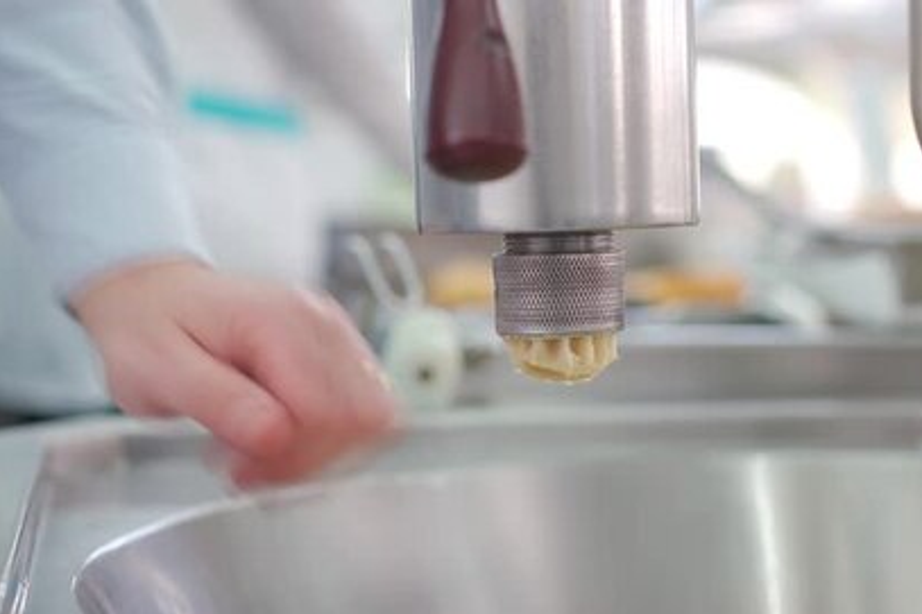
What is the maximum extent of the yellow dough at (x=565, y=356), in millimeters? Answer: 36 millimeters
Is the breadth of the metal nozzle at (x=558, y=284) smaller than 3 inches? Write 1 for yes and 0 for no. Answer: 1
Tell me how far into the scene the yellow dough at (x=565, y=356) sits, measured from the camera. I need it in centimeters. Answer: 94.1 centimeters
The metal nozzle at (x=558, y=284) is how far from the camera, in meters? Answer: 0.896 meters
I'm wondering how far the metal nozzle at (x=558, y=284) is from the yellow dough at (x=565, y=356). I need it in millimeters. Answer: 50 millimeters
